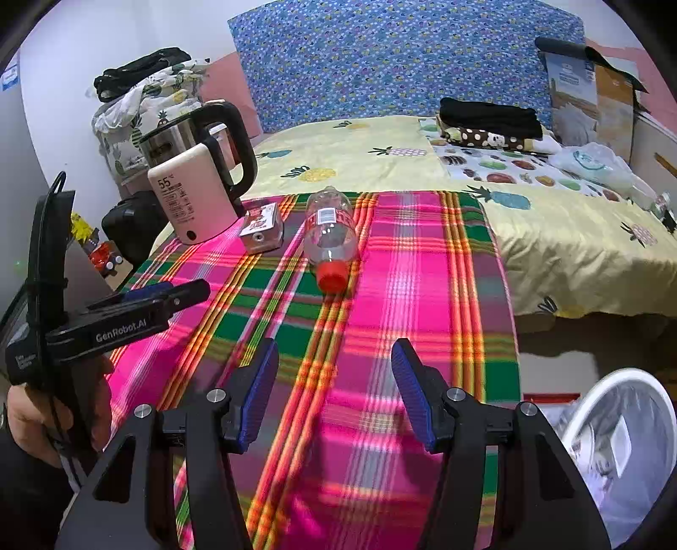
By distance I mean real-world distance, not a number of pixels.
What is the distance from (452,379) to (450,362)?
0.053 feet

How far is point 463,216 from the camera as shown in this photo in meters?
0.321

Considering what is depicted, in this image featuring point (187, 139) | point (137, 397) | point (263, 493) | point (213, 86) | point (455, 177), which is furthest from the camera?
point (213, 86)

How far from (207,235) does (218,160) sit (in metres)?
0.129

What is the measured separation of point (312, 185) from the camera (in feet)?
2.171

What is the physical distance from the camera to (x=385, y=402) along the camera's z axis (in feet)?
0.591

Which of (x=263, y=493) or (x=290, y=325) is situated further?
(x=290, y=325)

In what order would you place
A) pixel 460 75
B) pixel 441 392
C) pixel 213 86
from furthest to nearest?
pixel 213 86
pixel 460 75
pixel 441 392

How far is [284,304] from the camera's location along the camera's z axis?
273 millimetres

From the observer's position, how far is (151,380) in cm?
22.4

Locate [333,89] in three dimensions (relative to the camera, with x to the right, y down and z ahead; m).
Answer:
(0.013, -0.966, 1.060)

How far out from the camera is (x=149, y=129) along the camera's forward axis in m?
0.688

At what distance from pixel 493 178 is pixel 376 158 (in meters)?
0.365

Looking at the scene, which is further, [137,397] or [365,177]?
[365,177]

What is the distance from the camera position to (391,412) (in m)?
0.174

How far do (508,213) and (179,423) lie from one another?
59.7 centimetres

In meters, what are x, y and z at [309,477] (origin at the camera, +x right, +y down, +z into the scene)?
(-0.015, 0.140, 0.146)

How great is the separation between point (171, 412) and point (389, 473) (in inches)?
5.78

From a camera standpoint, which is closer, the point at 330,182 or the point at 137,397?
the point at 137,397

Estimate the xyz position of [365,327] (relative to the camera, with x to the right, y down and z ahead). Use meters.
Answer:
(0.031, 0.043, 0.234)

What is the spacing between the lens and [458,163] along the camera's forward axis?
64.9cm

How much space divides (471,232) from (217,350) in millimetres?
329

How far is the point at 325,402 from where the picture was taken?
0.189m
